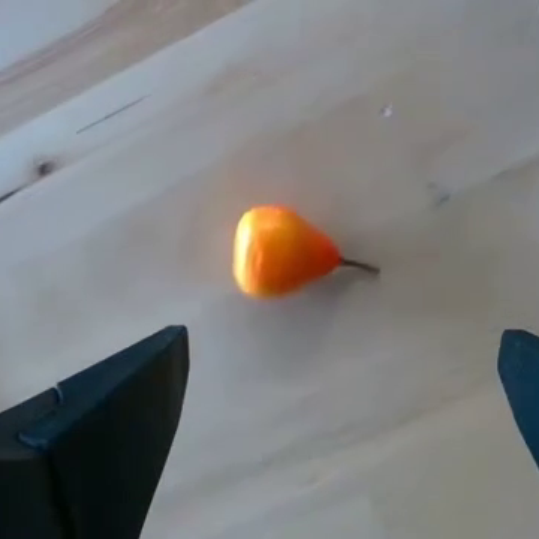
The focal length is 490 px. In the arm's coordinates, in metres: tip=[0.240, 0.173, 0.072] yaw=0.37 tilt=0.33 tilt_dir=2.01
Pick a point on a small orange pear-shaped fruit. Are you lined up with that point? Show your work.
Small orange pear-shaped fruit: at (282, 252)
Where the gripper would land: (333, 322)
Error right in the picture ≈ -0.016 m
Error up in the picture ≈ 0.025 m
Picture right, in the arm's axes = (cos(yaw), sin(yaw)) = (cos(0.37), sin(0.37)) = (0.932, 0.362)
Picture up, in the arm's axes = (-sin(yaw), cos(yaw)) = (-0.362, 0.932)
Move = error right · picture right + error up · picture up = -0.016 · (0.932, 0.362) + 0.025 · (-0.362, 0.932) = (-0.024, 0.018) m
Target = tip + move = (0.240, 0.173) + (-0.024, 0.018) = (0.216, 0.191) m
Distance to move = √((-0.024)² + 0.018²) = 0.030 m
Lined up (within 0.02 m)? 0.030 ≥ 0.02, so no
